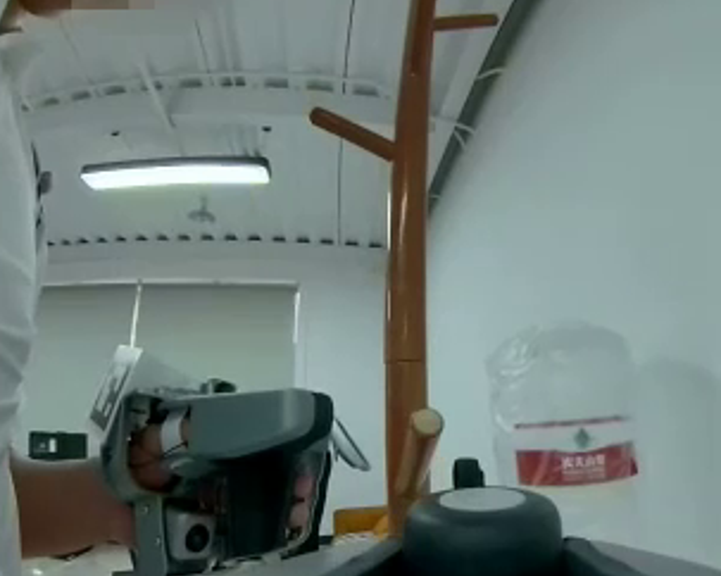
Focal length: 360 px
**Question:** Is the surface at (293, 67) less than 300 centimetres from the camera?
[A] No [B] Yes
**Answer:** B

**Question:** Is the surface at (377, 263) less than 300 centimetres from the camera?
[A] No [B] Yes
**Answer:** A

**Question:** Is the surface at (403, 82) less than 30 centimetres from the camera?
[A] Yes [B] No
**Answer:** B

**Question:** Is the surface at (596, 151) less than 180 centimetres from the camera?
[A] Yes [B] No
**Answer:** A

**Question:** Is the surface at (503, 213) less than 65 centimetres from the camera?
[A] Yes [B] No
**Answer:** B

